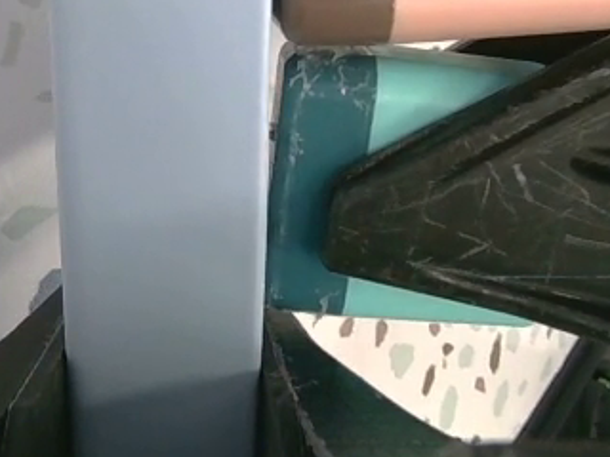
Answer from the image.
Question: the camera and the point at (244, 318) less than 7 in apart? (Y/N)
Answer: Y.

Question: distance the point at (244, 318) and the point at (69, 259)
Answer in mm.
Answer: 23

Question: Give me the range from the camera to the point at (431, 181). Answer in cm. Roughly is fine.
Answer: 10

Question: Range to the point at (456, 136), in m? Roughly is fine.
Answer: 0.10

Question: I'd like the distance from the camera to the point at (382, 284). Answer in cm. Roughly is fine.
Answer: 11

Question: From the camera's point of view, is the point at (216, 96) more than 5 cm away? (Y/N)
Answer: Y.

